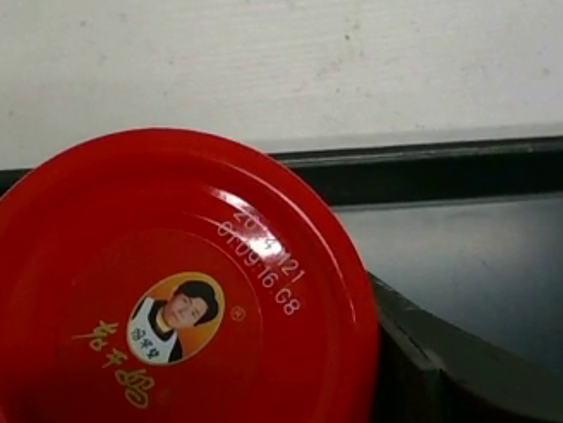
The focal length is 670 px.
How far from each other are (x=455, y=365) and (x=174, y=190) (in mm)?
47

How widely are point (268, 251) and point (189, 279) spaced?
0.042 ft

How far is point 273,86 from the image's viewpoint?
0.851 ft

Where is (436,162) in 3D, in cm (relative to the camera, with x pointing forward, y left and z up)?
(24.0, -5.3, 1.7)

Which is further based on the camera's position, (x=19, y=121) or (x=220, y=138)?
(x=19, y=121)

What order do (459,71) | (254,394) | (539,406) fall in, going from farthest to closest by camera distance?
(459,71), (254,394), (539,406)

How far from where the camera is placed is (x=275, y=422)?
9.7 cm

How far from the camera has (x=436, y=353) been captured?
9.4cm

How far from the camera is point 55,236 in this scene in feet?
0.322

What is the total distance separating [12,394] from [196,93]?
6.94 inches

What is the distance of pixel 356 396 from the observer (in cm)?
10.1

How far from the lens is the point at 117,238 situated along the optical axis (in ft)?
0.326

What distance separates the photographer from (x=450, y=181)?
250 mm

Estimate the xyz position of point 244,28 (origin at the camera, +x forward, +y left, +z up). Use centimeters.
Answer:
(26.3, 1.5, 7.2)

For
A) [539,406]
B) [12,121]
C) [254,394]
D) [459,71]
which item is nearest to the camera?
[539,406]

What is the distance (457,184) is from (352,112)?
4.7 cm

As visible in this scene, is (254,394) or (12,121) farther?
(12,121)

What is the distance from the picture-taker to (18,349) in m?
0.094

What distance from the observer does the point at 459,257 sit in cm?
25.5

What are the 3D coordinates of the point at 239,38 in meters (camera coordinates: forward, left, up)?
(0.261, 0.017, 0.068)

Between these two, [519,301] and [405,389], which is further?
[519,301]

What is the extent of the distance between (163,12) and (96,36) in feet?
0.092

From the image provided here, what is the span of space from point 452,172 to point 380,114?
3.7cm
